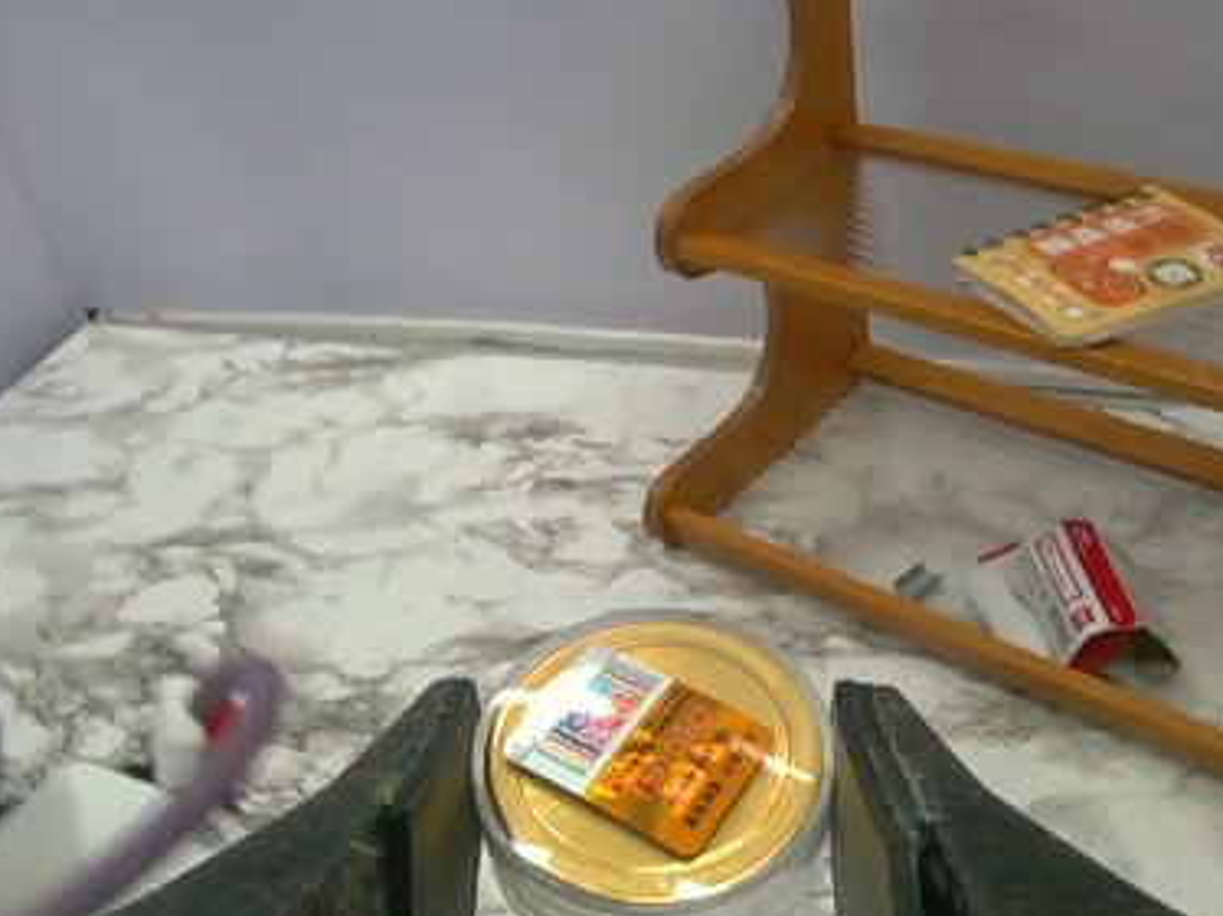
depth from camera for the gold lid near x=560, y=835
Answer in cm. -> 13.1 centimeters
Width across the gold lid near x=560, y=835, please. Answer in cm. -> 3.6 centimeters
